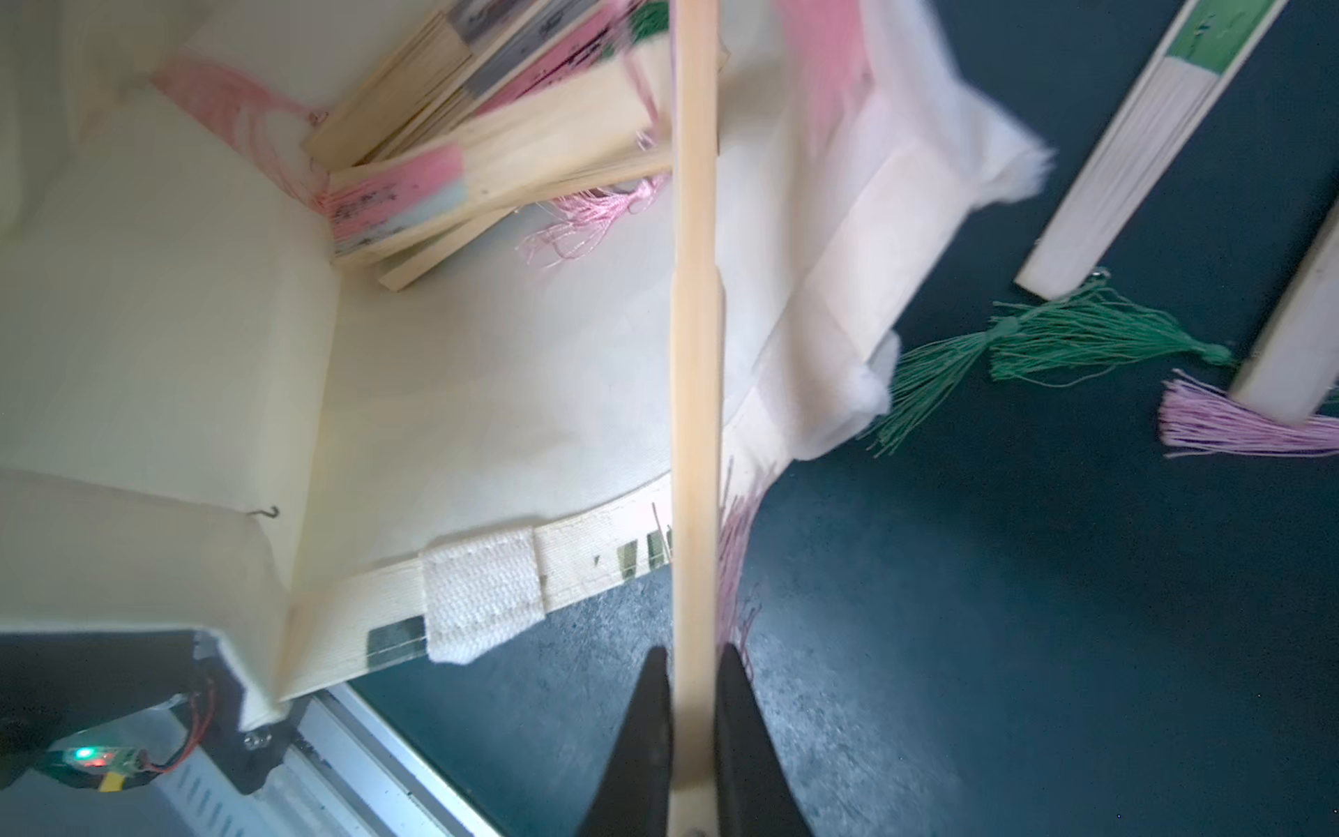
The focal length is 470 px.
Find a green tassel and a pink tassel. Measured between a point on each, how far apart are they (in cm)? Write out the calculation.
Green tassel: pixel (1090, 329), depth ≈ 19.6 cm
Pink tassel: pixel (1206, 423), depth ≈ 18.4 cm
Gap across the image ≈ 5.1 cm
Depth gap = 19.6 - 18.4 = 1.2 cm
Distance = √(gap across the image² + depth gap²) = √(5.1² + 1.2²) = 5.2 cm
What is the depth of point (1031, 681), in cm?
19.1
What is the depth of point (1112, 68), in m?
0.207
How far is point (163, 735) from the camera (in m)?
0.291
